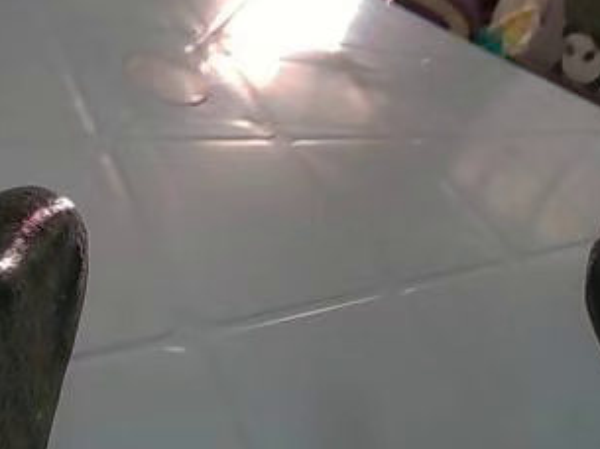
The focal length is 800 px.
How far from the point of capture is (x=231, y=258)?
315mm

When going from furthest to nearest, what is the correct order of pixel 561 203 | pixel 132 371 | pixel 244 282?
pixel 561 203
pixel 244 282
pixel 132 371

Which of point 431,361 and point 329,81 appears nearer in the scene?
point 431,361

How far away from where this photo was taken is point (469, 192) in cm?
46.9

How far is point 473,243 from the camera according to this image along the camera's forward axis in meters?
0.418

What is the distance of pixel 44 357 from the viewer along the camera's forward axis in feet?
0.277

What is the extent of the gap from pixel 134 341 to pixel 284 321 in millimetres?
62

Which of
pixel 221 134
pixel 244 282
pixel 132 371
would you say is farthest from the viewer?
pixel 221 134

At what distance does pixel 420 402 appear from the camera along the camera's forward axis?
0.962ft

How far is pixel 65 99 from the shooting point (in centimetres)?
36.0

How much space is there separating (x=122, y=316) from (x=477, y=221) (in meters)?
0.236

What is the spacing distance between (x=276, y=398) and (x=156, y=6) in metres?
0.313

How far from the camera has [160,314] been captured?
273 mm

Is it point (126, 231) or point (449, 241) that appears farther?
point (449, 241)

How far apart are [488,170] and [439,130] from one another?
43mm

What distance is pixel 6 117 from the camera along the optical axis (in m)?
0.328

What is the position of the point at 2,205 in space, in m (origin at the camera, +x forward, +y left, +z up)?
(0.092, 0.034, 0.002)

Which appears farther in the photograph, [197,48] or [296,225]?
[197,48]

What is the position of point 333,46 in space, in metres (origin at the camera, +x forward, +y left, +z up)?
(0.578, -0.025, 0.131)

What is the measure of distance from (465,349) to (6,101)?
0.219 metres

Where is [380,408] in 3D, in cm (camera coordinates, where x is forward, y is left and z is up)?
(28.2, -2.8, -6.3)

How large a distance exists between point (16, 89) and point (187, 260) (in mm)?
120

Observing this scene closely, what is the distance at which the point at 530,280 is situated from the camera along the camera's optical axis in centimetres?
40.9
